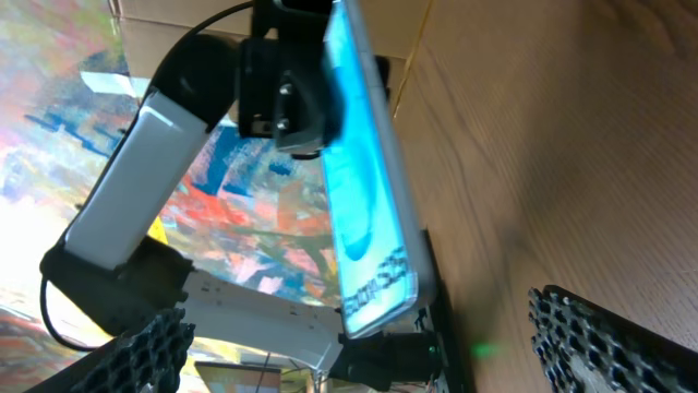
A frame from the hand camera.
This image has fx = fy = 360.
[request] Check whether the distance from the camera to the point at <562, 280> exceeds 19 in. (Y/N)
[reply] N.
[request] Could you estimate how much farther the point at <314, 203> is from the camera than the point at <518, 102>?
[reply] 28.2 in.
[request] Report the point-to-point distance between the point at <518, 102> and the point at <314, 203>.
[reply] 30.7 in.
